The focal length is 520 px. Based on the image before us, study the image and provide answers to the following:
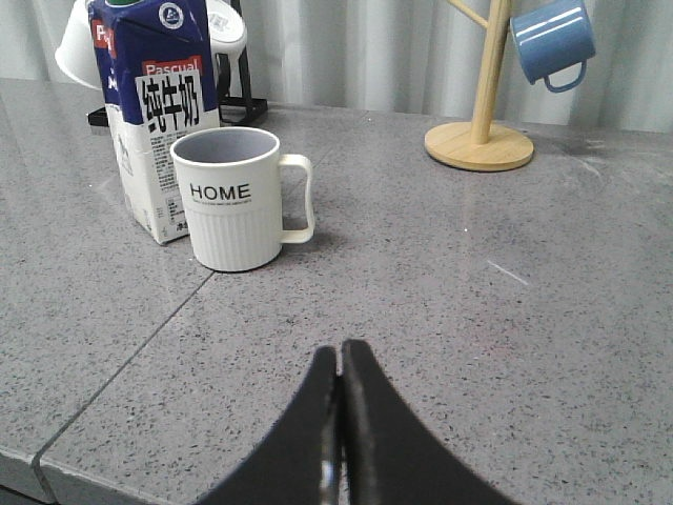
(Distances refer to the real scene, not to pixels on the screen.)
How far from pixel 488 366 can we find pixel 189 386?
186 millimetres

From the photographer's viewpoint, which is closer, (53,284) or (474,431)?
(474,431)

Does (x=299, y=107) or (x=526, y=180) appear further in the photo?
(x=299, y=107)

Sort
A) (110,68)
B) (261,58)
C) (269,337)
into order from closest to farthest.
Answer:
(269,337)
(110,68)
(261,58)

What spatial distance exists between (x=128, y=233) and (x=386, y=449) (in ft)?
1.468

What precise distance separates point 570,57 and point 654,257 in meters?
0.221

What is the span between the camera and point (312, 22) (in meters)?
0.773

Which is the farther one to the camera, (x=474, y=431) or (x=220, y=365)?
(x=220, y=365)

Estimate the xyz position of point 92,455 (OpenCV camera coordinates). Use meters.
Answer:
(-0.128, 0.114, 0.278)

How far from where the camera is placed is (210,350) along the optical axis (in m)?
0.343

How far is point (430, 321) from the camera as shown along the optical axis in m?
0.365

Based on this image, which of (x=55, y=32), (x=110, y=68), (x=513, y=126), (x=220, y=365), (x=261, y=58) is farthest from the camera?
(x=55, y=32)

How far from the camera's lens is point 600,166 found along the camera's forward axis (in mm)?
586

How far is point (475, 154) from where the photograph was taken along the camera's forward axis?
1.943ft

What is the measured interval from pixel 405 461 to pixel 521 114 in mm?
774

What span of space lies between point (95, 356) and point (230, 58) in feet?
1.348

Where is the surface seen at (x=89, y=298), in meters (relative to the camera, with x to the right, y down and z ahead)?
(-0.183, 0.044, 0.393)

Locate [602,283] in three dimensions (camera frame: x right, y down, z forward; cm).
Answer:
(20.6, 3.3, 40.1)

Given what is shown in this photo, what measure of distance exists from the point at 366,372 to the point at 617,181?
551 millimetres

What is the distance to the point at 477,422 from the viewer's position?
29.2 cm

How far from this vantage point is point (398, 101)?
0.798 m

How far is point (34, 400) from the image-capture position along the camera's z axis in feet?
1.016

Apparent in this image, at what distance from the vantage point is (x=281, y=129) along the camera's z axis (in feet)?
2.296
